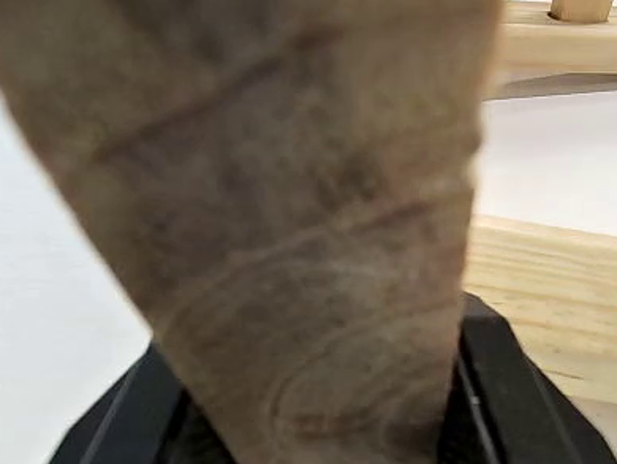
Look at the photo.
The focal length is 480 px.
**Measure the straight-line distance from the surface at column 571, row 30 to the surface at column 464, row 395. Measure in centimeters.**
21.7

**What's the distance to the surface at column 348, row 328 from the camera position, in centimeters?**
5.3

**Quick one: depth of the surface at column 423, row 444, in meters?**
0.065

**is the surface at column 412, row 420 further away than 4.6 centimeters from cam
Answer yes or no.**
Yes.

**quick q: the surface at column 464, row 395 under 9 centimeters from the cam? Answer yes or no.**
Yes.

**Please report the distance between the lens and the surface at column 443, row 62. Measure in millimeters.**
38

